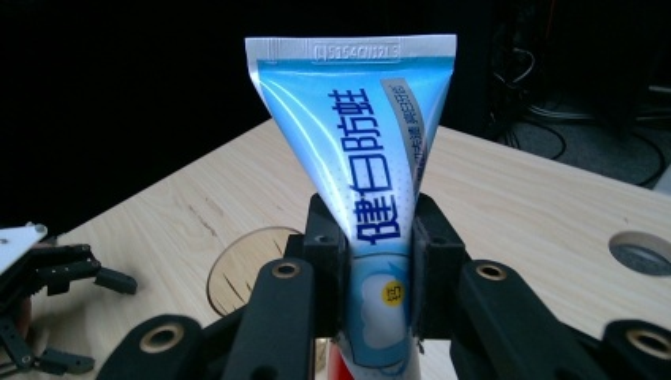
extra camera distance the point at <624, 135> compared to the tube @ <372, 149> - 122.6 centimetres
more distant: the point at <638, 268> or the point at <206, 271> - the point at <206, 271>
the point at <314, 154> vs the point at <625, 247> farther - the point at <625, 247>
